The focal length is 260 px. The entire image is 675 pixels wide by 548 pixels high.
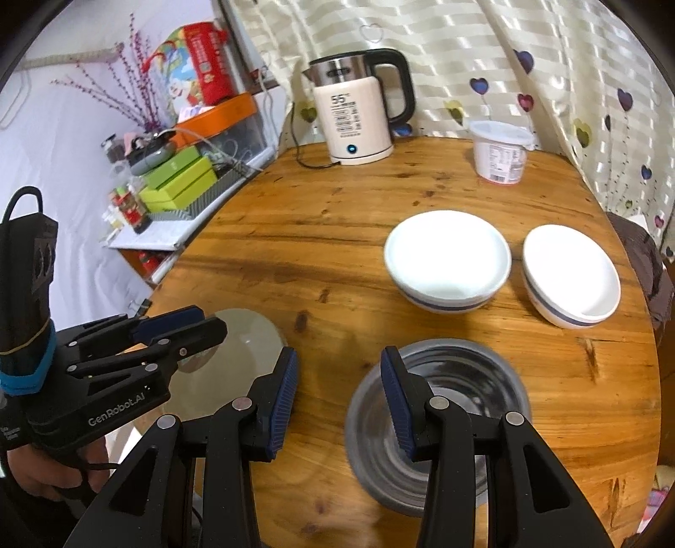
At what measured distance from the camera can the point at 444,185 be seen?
0.37 m

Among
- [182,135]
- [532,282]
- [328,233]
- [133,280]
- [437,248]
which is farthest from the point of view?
[133,280]

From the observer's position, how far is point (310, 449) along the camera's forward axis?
0.18 m

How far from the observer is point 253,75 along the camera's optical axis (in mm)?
596

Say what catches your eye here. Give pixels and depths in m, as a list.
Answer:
- plates (241, 346): 0.253 m
- steel bowl (464, 380): 0.175 m

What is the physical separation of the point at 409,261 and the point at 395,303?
0.188 feet

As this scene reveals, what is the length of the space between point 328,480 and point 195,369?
0.19 meters

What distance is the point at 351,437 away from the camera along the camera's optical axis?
15.0cm

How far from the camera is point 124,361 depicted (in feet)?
0.31

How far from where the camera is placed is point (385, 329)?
0.792 feet

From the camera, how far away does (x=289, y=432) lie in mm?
197

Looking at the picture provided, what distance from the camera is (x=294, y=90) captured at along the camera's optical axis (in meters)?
0.51

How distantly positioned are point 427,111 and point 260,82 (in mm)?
513

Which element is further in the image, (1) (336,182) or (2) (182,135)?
(2) (182,135)

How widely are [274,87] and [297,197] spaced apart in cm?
47.9

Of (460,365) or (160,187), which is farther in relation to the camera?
(160,187)

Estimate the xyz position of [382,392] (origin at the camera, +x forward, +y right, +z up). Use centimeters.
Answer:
(17.6, 3.3, -7.7)

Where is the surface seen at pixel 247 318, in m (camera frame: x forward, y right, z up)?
(0.250, -0.090, -0.033)
